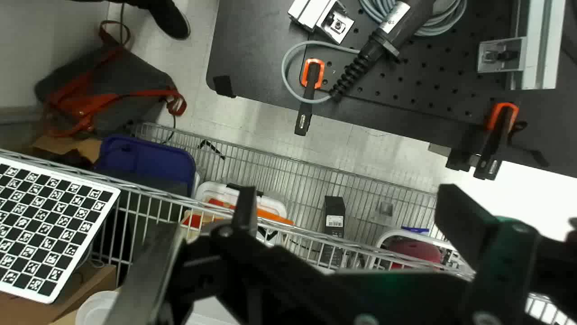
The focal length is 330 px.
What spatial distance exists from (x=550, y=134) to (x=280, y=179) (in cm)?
103.6

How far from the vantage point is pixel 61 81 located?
123.5 cm

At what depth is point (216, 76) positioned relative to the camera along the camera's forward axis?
0.516 meters

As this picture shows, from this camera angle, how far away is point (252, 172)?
1436mm

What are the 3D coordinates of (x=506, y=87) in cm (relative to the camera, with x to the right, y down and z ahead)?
(29.9, -10.5, 45.7)

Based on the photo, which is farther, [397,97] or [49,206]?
[49,206]

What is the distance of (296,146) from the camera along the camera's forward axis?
1.414 meters

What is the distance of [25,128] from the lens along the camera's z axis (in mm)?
1190

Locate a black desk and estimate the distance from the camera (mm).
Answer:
[256,58], 503 mm

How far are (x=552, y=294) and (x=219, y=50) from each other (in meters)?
0.492

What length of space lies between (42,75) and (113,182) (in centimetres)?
86.9

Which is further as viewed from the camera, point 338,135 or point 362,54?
point 338,135

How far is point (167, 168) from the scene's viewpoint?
1195 mm

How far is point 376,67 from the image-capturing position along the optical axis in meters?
0.471

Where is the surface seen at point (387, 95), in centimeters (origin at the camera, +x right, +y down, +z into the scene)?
(14.3, -10.0, 48.0)

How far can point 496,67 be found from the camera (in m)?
0.433

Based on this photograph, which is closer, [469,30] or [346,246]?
[469,30]

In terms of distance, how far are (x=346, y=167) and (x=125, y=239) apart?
0.945 metres

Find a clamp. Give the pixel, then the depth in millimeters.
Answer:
(311, 90), 479 millimeters
